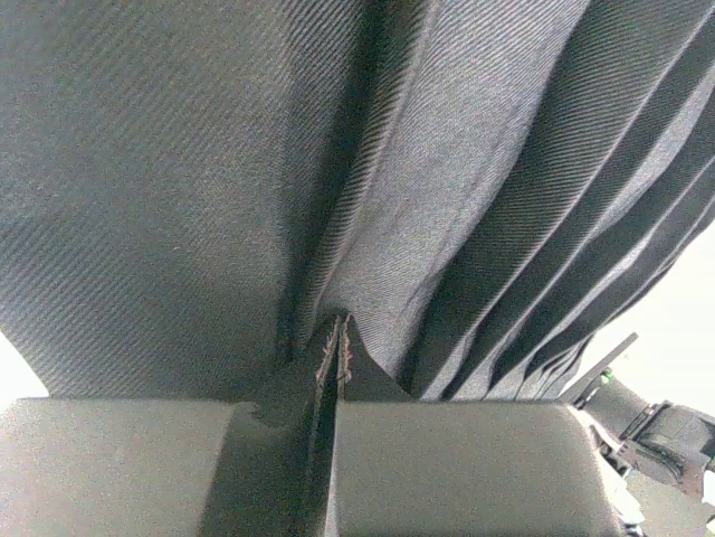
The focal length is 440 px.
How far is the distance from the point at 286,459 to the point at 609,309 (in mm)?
276

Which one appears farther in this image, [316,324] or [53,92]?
[316,324]

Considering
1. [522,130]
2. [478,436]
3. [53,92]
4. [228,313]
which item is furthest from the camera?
[522,130]

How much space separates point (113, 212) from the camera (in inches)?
3.35

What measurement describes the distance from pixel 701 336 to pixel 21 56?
0.879 metres

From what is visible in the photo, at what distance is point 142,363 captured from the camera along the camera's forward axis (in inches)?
4.25

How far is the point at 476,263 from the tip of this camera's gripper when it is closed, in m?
0.058

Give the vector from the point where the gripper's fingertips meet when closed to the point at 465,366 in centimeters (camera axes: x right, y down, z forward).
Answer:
(6.1, 3.0, 7.2)

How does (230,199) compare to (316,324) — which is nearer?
(230,199)

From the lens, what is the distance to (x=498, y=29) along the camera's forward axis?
10.7 cm

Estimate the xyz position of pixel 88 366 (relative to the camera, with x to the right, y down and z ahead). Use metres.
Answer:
(-0.061, 0.021, 0.100)

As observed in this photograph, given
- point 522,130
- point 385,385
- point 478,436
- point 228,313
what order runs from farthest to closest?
1. point 522,130
2. point 228,313
3. point 385,385
4. point 478,436

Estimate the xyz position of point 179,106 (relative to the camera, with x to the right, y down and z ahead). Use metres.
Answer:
(-0.033, -0.031, 0.081)

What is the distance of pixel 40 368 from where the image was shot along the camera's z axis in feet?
0.308

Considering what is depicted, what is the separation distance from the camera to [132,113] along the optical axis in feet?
0.253

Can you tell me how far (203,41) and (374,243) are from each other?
0.071 metres

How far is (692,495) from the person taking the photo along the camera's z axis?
452 mm

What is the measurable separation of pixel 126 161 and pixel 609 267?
218 millimetres

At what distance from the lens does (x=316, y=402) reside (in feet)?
0.257

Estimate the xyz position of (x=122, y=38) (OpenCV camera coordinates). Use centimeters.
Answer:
(-3.8, -3.8, 7.0)

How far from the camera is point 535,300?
199mm

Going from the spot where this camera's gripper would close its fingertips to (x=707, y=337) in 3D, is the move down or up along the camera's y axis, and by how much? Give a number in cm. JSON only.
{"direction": "down", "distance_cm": 8.4}

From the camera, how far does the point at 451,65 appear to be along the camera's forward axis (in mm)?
106

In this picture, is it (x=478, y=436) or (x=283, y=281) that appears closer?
(x=478, y=436)

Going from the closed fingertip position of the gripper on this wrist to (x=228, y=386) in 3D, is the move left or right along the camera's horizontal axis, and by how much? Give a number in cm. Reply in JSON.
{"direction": "left", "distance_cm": 3.2}

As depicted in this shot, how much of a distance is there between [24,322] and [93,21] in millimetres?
59

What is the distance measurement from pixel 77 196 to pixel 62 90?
1.9 cm
